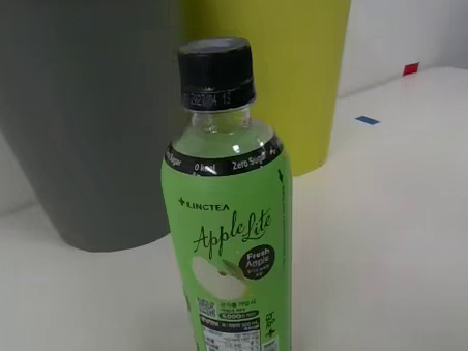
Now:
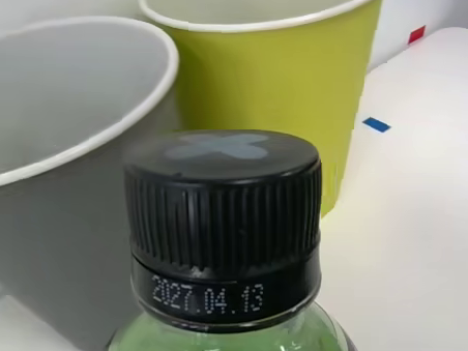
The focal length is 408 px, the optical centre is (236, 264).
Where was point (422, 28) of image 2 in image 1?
[416, 64]
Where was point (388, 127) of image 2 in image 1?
[378, 122]
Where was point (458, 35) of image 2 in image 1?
[448, 73]
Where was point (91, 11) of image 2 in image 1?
out of view
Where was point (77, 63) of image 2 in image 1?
out of view
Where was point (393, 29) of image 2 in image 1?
[390, 58]
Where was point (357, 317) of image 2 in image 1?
[328, 232]
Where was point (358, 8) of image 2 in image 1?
out of view
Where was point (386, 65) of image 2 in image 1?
[382, 87]
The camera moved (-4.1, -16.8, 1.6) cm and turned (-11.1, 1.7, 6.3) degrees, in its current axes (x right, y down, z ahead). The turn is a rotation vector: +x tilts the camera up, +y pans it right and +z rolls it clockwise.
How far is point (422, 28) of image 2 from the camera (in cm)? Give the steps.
In image 1: (416, 64)
Lens distortion: small
With the camera's turn undone = (416, 64) rotated by (11.1, -1.7, -6.3) degrees = (394, -64)
Shift in y = -64 - 28 = -92 px
Pixels from centre = -64 - 264 = -328 px
Depth = (focal length · move down - pixels from centre · move ahead) / shift = (408 · (-16.8) - (-328) · 1.6) / (-92) = (-6854.4 - (-524.8)) / (-92) = -6329.6 / (-92) = 68.8 cm
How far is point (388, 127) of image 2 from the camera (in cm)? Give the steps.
In image 1: (378, 122)
Lens distortion: small
With the camera's turn undone = (378, 122) rotated by (11.1, -1.7, -6.3) degrees = (355, 12)
Shift in y = 12 - 127 = -115 px
Pixels from centre = 12 - 264 = -252 px
Depth = (focal length · move down - pixels from centre · move ahead) / shift = (408 · (-16.8) - (-252) · 1.6) / (-115) = (-6854.4 - (-403.2)) / (-115) = -6451.2 / (-115) = 56.1 cm
